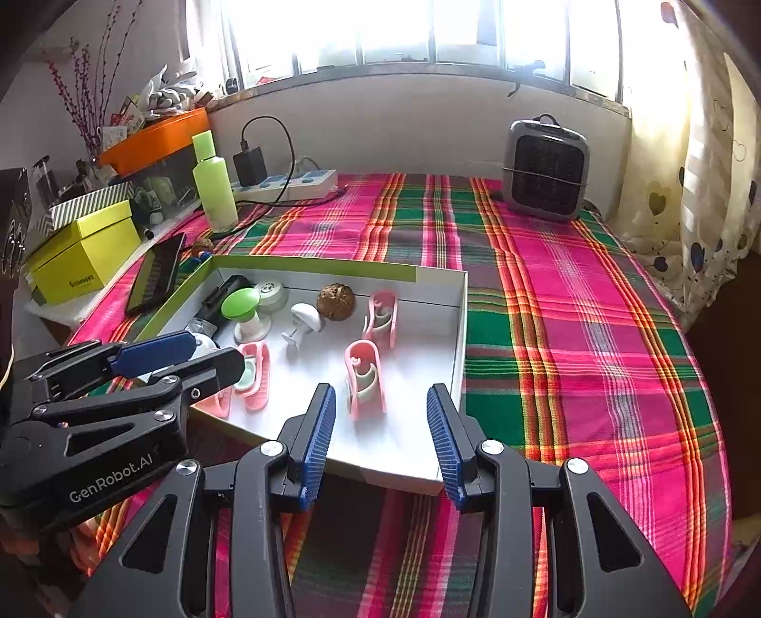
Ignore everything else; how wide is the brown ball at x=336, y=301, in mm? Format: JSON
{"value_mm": 28}
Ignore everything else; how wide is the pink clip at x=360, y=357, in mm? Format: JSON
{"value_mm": 19}
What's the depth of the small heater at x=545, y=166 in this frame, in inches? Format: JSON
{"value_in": 11.4}
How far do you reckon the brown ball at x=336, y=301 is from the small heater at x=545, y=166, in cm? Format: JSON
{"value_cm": 31.3}
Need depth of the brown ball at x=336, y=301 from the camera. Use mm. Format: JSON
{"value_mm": 210}
